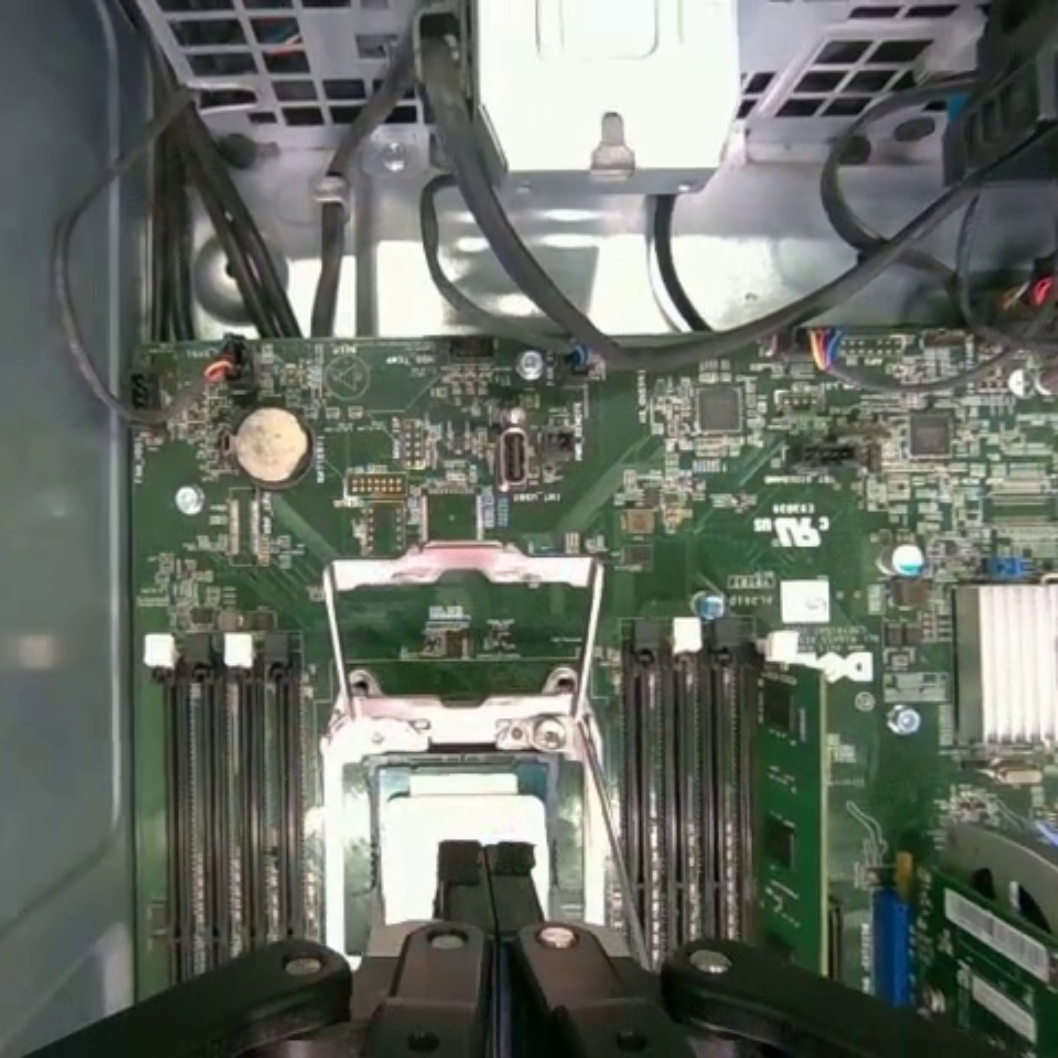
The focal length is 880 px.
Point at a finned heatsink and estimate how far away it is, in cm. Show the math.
Pixel: (1050, 666)
Endpoints: (1050, 585), (1050, 741)
Apparent span = 741 - 585 = 156 px
Actual span ≈ 4.1 cm
Distance from the camera = focal length · actual span / apparent span = 880 · 4.1 / 156 = 23.1 cm
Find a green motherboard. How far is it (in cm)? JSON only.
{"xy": [732, 556], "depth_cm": 23.9}
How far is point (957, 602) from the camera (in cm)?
23.5
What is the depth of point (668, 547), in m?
0.24
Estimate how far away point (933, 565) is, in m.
0.24
